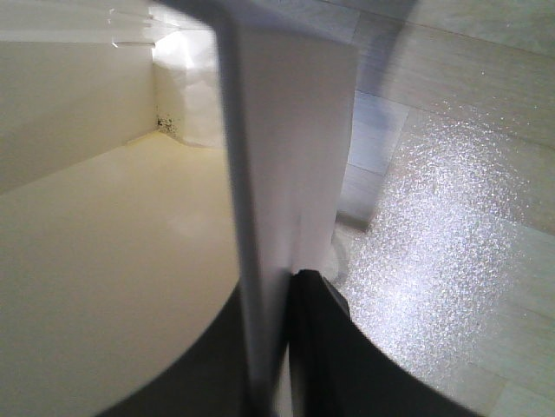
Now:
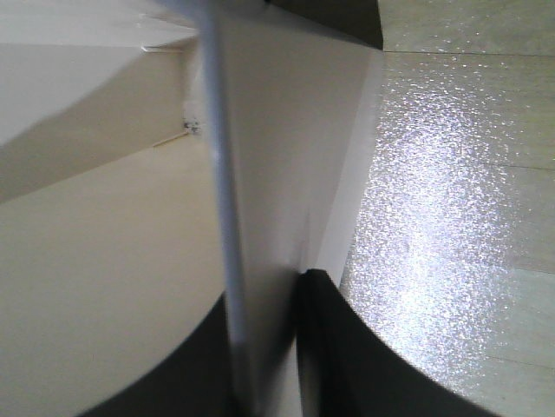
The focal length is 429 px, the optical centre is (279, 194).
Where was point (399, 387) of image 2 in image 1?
on the gripper
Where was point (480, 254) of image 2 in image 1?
[491, 209]
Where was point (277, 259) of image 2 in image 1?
moved
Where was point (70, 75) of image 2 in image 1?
out of view
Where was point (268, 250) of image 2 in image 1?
moved
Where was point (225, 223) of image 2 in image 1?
moved
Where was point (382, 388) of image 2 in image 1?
on the gripper
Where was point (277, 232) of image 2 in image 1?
moved
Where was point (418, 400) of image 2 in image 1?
on the gripper
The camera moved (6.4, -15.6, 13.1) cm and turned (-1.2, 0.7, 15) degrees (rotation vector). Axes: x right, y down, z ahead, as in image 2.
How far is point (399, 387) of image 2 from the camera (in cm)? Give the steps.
In image 1: it moves with the camera, so can't triangulate
Depth ≈ 6.5 cm
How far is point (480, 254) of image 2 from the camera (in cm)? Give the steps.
In image 1: (491, 209)
Lens distortion: small
With the camera's turn undone = (491, 209) rotated by (1.2, -0.7, -15) degrees = (480, 146)
Shift in y = 146 - 254 = -108 px
Pixels from centre = 146 - 194 = -48 px
Depth = (focal length * move down - pixels from centre * move ahead) / shift = (429 * (-15.6) - (-48) * 13.1) / (-108) = (-6692.4 - (-628.8)) / (-108) = -6063.6 / (-108) = 56.1 cm
